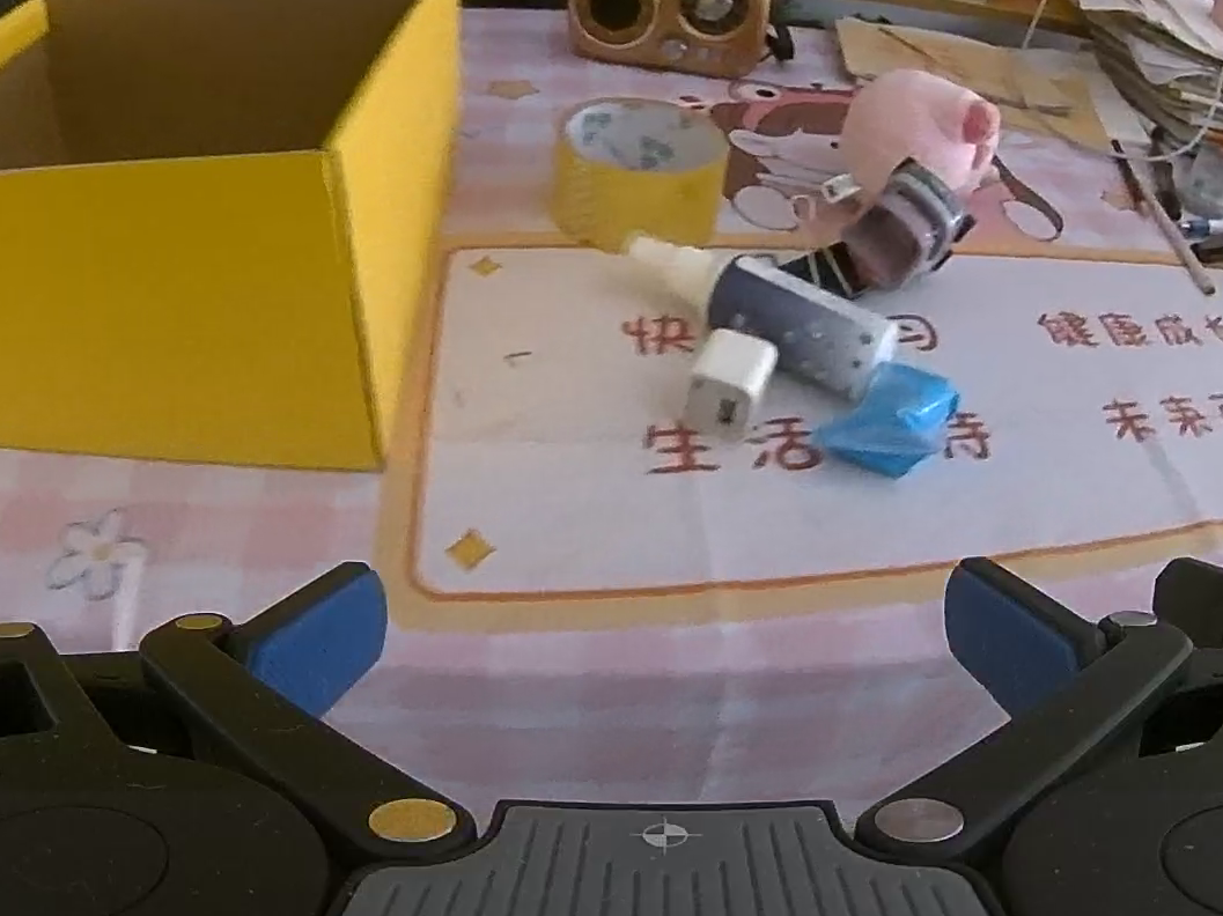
Question: How wide does the white charger seen at (731,385) measure?
Answer: Around 2.6 centimetres

Question: Please identify which of the white charger seen at (731,385) and the purple tape roll seen at (905,233) is nearest the camera.
Answer: The white charger

Question: How wide do my fingers need to spread to hold the blue wrapper seen at (888,423)?
Answer: Around 3.2 centimetres

Question: I'm trying to figure out if the brown retro radio seen at (673,7) or the yellow tape roll seen at (639,175) is closer to the camera. Which?
Answer: The yellow tape roll

Question: For the blue wrapper seen at (888,423) and the open yellow box seen at (124,256), which is farther from the camera?
Answer: The blue wrapper

Question: Along its longest axis, how long is the white charger seen at (731,385)?
Answer: Around 3.7 centimetres

Question: i need the depth for the grey bottle seen at (801,331)
Answer: Around 32.4 centimetres

